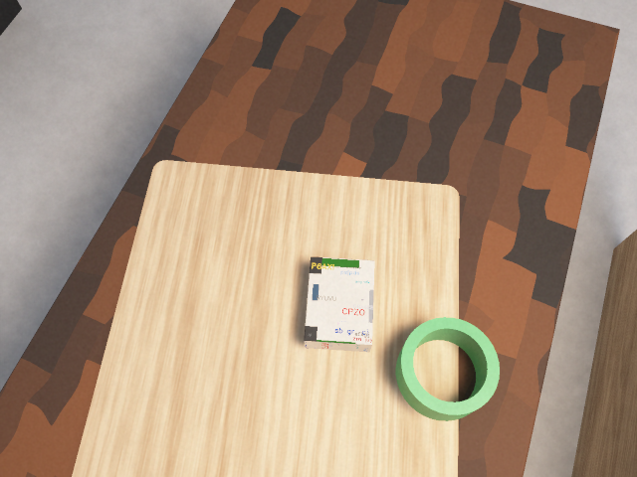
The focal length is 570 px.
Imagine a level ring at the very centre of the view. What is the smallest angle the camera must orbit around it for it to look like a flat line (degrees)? 65°
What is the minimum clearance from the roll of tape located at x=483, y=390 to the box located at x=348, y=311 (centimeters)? 3.1 cm
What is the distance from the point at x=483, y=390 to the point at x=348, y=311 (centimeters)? 16.0 cm
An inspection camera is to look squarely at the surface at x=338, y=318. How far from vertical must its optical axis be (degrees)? 0°
